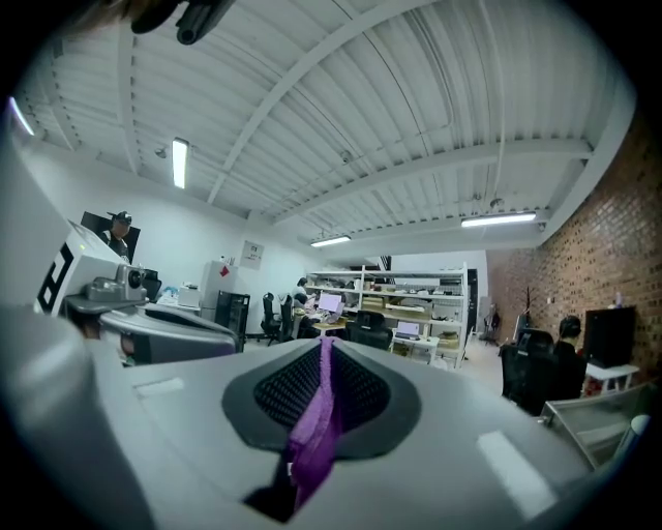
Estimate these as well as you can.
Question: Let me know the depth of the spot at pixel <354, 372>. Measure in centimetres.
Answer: 7.8

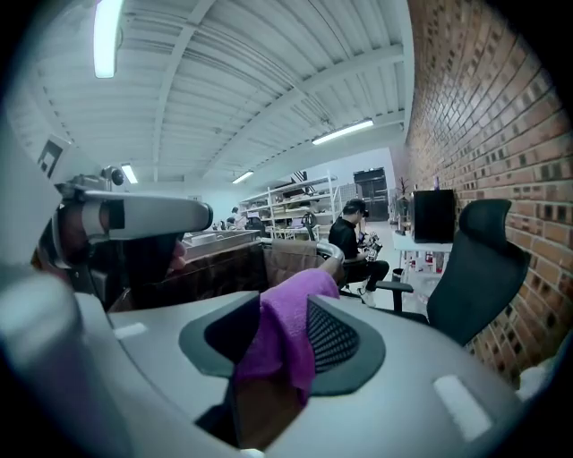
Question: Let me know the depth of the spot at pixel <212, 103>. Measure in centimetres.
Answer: 170.8

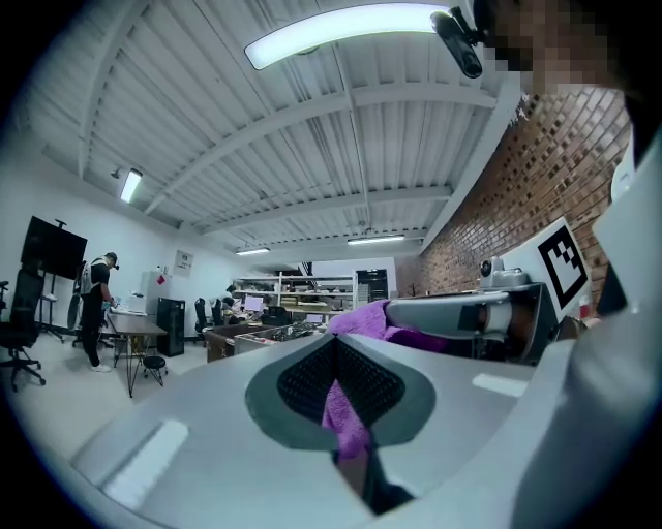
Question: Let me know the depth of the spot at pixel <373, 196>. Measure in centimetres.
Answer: 272.6

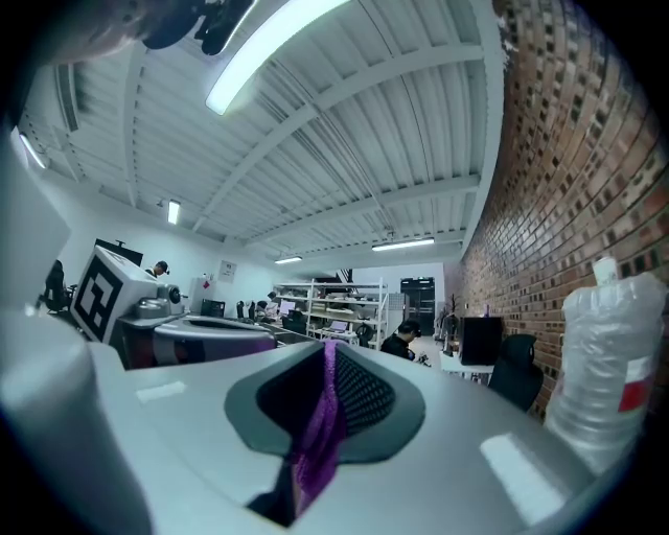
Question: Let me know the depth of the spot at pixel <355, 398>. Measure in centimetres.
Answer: 7.0

